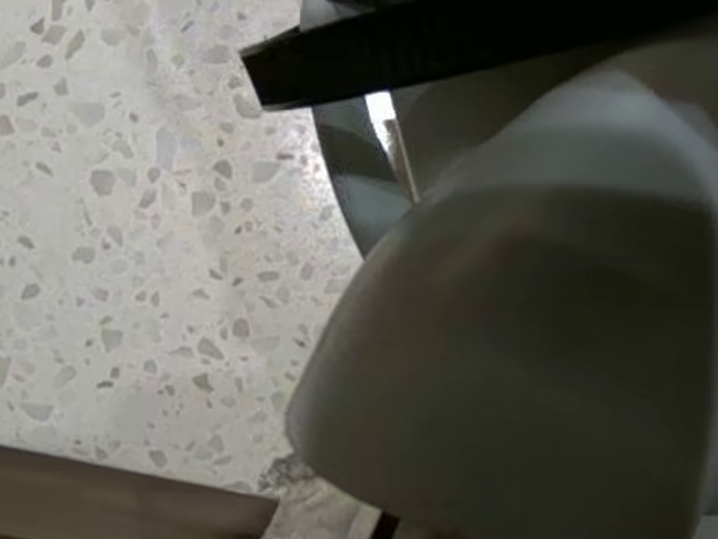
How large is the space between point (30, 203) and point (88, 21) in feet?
0.120

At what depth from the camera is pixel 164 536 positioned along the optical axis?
8.90 inches

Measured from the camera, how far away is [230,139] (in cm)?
20.9

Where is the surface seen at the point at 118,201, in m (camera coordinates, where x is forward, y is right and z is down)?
(0.212, -0.045, -0.012)

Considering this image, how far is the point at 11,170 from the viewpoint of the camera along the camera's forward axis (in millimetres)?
213

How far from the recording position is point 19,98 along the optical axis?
0.694 ft

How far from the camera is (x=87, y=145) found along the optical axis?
8.32 inches

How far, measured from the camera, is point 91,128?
0.211 m

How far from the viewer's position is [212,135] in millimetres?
209

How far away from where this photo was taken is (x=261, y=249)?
21.0 centimetres

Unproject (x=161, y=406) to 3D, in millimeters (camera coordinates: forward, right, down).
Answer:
(215, -39, 28)

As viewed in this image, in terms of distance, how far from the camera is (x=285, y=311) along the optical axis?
211 mm

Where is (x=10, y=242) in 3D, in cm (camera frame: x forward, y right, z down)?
(21.4, -6.6, -0.4)
